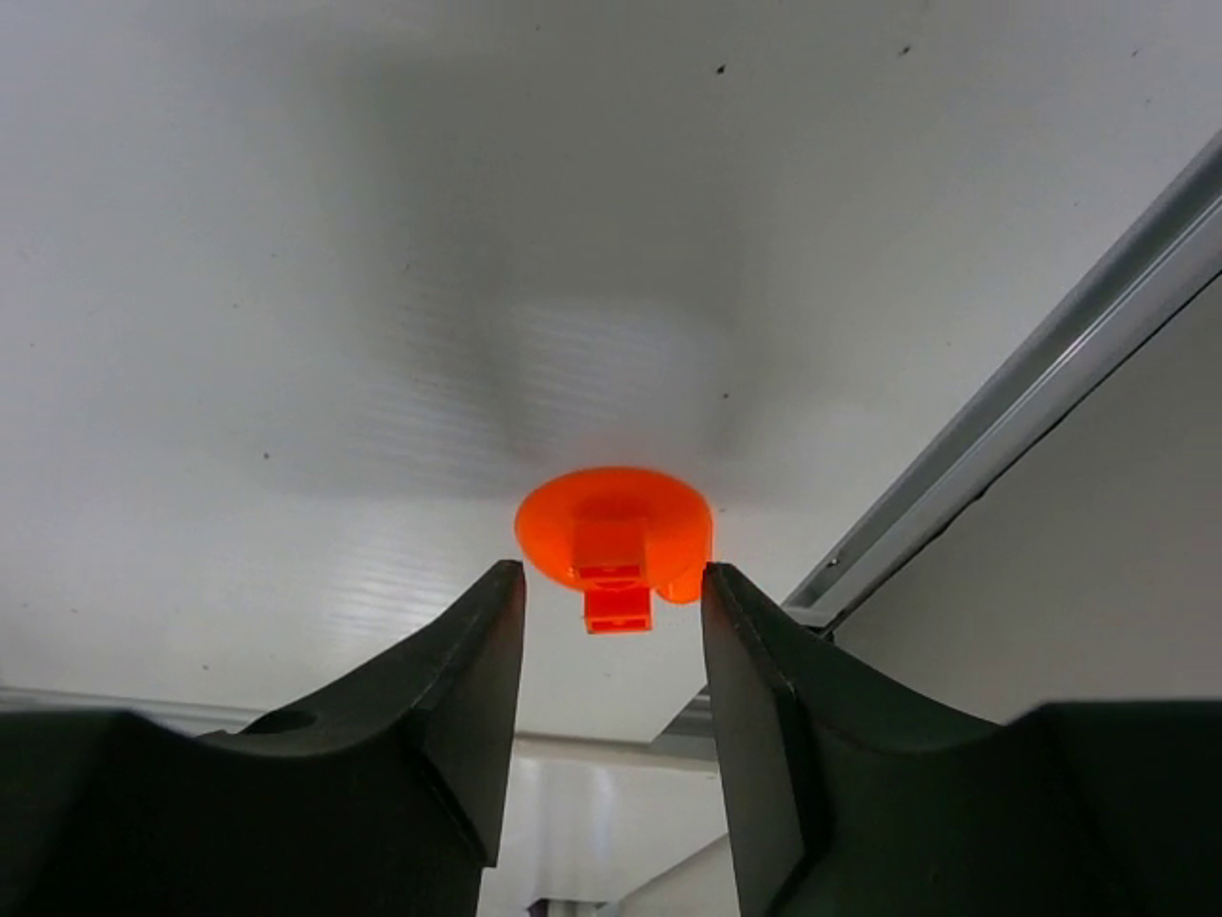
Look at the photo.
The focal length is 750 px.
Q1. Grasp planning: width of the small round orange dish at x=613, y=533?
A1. 4.5 centimetres

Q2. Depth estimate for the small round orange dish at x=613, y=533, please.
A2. 16.3 centimetres

